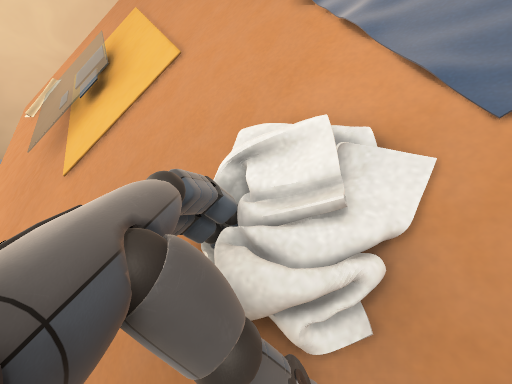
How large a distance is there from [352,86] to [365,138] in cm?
6.0

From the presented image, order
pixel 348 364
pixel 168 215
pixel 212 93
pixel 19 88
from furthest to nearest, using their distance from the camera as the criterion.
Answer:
1. pixel 19 88
2. pixel 212 93
3. pixel 348 364
4. pixel 168 215

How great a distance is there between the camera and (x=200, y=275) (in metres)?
0.072

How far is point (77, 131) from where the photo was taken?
0.543 meters

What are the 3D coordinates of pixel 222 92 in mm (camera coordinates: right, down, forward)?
(-38, -114, 302)

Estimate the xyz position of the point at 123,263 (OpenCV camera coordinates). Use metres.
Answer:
(-0.030, 0.016, 0.061)

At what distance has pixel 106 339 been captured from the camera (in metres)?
0.053

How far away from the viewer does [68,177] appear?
45.9 cm

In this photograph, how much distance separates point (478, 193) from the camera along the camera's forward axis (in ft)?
0.414

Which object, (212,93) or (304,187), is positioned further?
(212,93)

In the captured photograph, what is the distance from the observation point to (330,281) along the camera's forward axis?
121 mm

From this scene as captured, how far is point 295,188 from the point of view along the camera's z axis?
152 mm

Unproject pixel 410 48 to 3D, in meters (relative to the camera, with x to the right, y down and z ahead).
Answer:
(0.107, -0.100, 0.183)

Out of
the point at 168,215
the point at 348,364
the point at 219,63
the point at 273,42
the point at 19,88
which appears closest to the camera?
the point at 168,215

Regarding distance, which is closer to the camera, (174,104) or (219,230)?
(219,230)

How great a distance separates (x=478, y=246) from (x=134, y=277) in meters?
0.139

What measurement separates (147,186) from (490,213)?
148 mm

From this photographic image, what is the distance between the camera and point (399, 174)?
0.147 metres

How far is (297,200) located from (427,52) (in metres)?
0.133

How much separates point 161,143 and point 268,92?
153mm

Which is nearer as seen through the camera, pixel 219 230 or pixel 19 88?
pixel 219 230

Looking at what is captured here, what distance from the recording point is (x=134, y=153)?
14.04 inches

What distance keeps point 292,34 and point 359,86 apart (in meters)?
0.125
